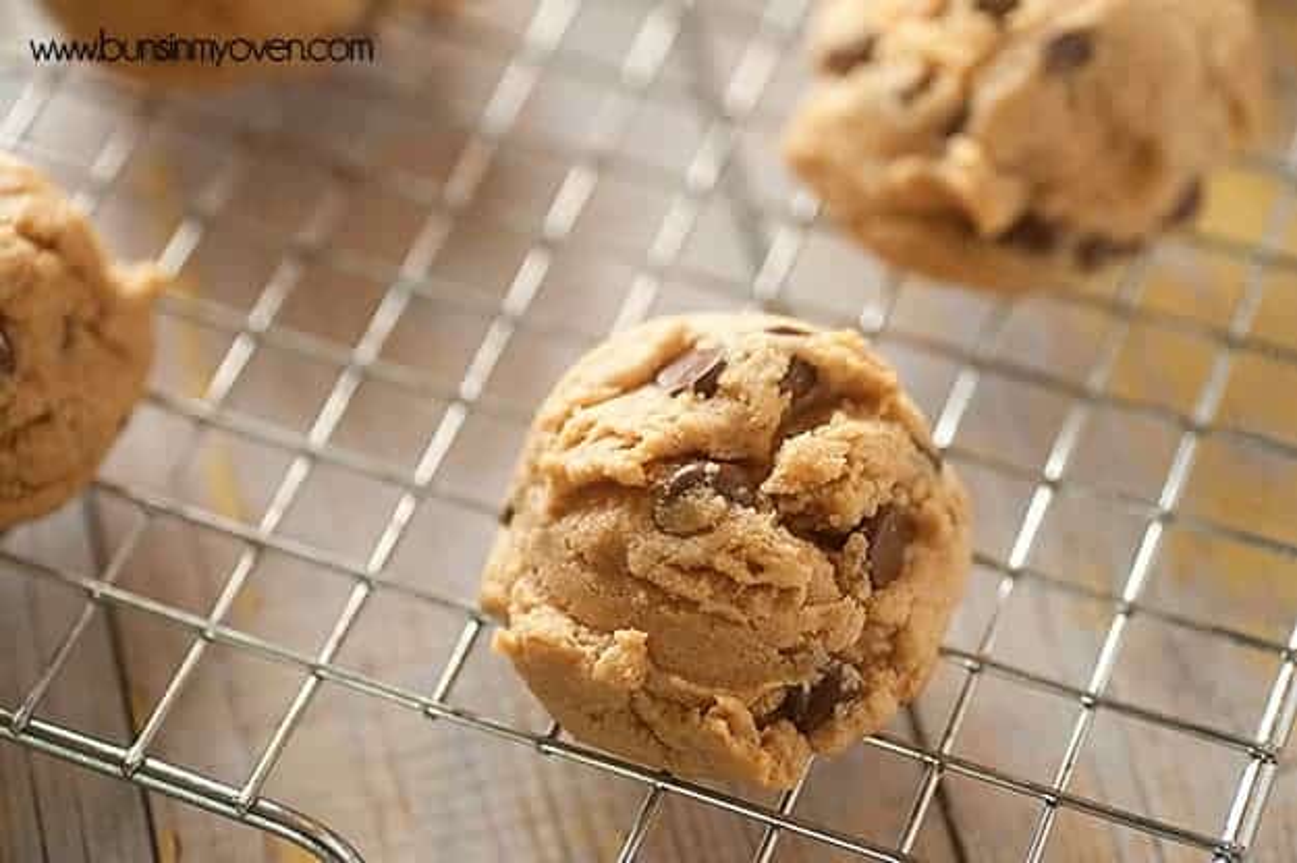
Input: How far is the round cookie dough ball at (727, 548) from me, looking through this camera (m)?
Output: 0.280 metres.
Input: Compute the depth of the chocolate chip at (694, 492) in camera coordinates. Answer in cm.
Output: 28.1 centimetres.
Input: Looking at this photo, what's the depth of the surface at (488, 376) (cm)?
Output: 33.9 centimetres.
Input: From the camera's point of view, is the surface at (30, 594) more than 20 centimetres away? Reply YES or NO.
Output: YES.
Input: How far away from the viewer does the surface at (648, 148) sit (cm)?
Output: 36.4 centimetres.
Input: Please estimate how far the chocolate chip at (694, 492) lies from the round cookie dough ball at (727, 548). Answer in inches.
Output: 0.3 inches.
